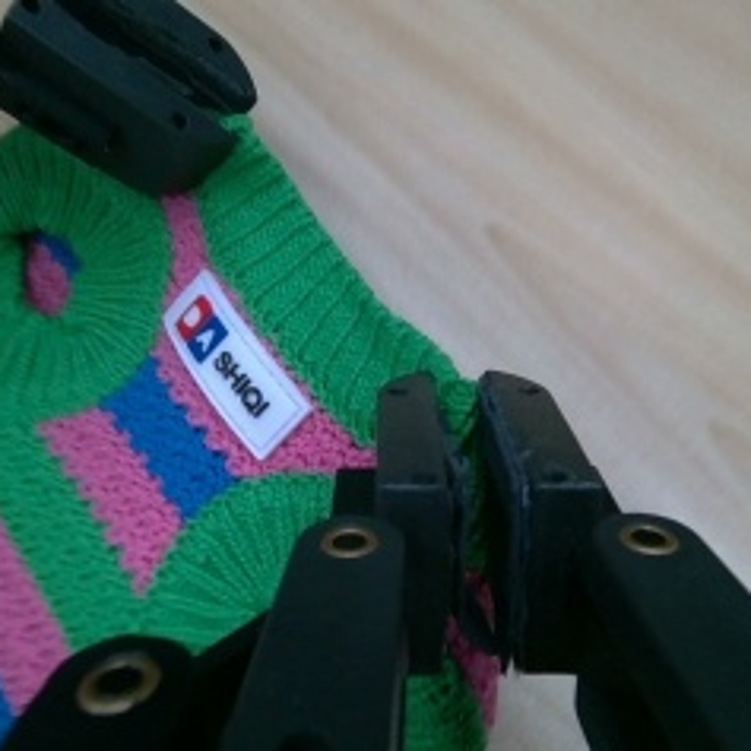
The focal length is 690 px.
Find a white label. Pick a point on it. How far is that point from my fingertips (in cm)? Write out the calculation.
Where the fingertips would meet: at (455, 420), depth ≈ 11.2 cm
White label: at (261, 404), depth ≈ 12.9 cm
Ahead = object depth - fingertip depth = 12.9 - 11.2 = 1.7 cm
Right of the fingertips ≈ -3.5 cm
Down from the fingertips ≈ -0.2 cm
Total distance = sqrt(ahead^2 + right^2 + down^2) = sqrt(1.7^2 + (-3.5)^2 + (-0.2)^2) = 3.9 cm
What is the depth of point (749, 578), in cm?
14.3
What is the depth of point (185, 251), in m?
0.14
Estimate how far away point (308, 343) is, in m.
0.13
